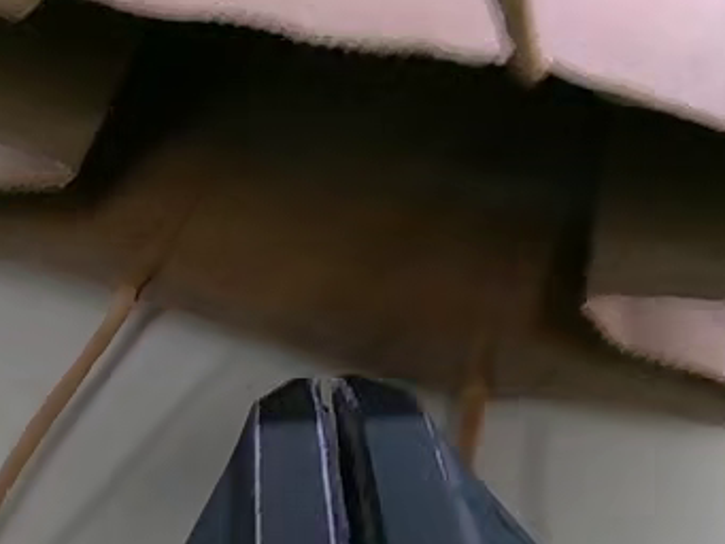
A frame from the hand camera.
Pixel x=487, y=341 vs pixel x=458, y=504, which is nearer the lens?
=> pixel x=458, y=504
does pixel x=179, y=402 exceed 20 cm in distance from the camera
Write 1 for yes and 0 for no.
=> 0
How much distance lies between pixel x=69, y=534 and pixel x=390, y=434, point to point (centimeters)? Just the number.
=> 7.4
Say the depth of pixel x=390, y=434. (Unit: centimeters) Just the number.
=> 7.4
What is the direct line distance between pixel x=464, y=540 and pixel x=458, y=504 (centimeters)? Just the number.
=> 0.4
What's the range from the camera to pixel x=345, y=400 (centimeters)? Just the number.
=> 8.1
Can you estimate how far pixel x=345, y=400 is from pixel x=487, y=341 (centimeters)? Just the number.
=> 5.7
